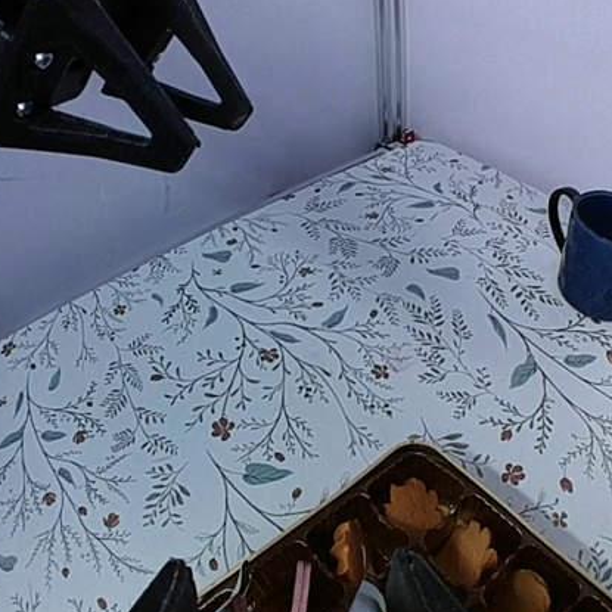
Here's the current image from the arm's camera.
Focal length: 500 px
**Question:** If this image were split down the middle into two tiles, which tile would hold the orange cookie at (413, 509), right or left?
1: left 2: right
**Answer:** 2

**Question:** If the orange cookie at (413, 509) gets towed away from the middle of the image, which side goes last, right or left?
1: right 2: left
**Answer:** 2

**Question:** To look directly at the golden cookie at (466, 556), should a person facing the camera head-on turn left or right?
1: left 2: right
**Answer:** 1

